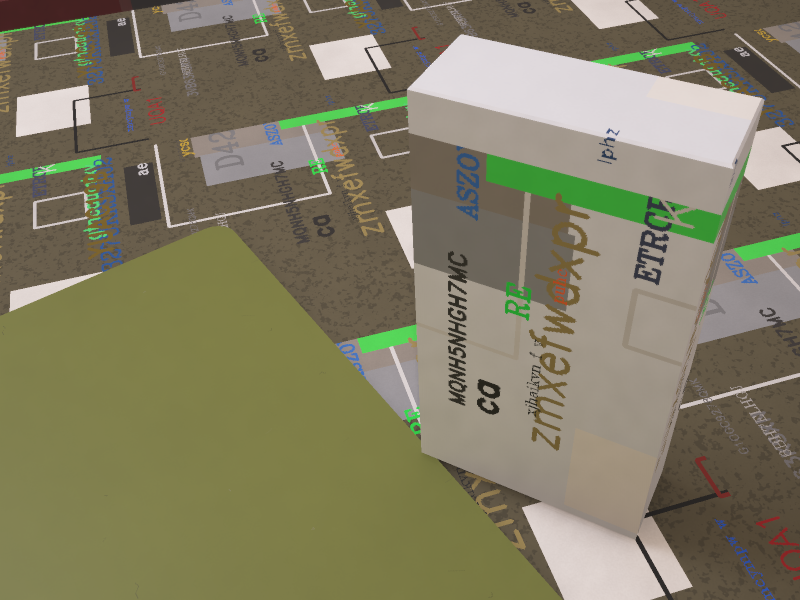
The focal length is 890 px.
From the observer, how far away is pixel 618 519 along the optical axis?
34.3 cm

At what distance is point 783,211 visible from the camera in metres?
0.490

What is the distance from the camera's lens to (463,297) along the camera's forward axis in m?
0.305

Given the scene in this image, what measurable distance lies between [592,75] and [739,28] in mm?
443

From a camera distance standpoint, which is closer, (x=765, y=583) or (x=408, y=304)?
(x=765, y=583)

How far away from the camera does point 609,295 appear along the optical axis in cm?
27.2

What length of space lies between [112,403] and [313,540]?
121 millimetres

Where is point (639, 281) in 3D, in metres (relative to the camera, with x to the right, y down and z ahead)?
(0.070, -0.005, 0.263)

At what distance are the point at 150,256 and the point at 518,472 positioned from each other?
0.239 m

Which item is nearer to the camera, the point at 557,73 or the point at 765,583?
the point at 557,73

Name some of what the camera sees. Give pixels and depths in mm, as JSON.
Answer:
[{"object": "box", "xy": [565, 265], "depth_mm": 273}]

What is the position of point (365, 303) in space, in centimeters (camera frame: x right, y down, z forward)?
(-1.7, 0.2, 45.1)

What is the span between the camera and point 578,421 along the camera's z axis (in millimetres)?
317

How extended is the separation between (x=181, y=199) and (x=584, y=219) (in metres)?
0.320

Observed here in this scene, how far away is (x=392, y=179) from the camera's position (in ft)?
1.725

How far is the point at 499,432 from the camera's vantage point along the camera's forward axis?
0.344 metres

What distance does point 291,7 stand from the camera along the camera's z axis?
2.272ft

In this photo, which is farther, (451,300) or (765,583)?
(765,583)
